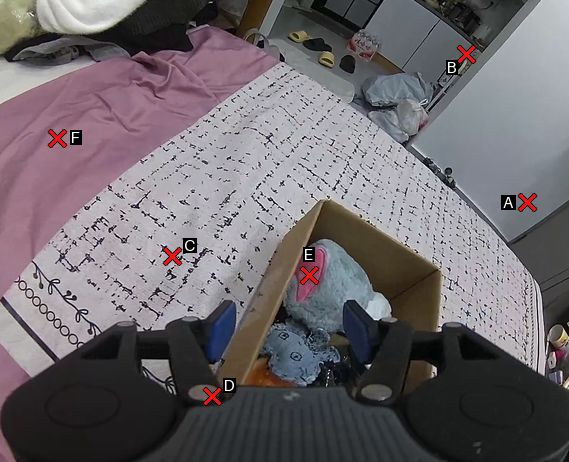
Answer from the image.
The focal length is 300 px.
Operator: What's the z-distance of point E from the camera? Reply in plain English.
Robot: From where the picture was taken, point E is about 0.262 m away.
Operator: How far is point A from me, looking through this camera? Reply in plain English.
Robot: The image puts point A at a depth of 1.273 m.
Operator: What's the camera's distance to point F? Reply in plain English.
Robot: The distance between the camera and point F comes out to 0.295 m.
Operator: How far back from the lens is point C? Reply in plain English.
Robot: The depth of point C is 0.286 m.
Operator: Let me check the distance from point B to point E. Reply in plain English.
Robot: A string stretched from point B to point E would measure 2.603 m.
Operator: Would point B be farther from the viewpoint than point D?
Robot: Yes.
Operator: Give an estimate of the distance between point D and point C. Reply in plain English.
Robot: The direct distance between point D and point C works out to 0.249 m.
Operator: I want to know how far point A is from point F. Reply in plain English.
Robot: Point A and point F sit about 1.966 m from each other.
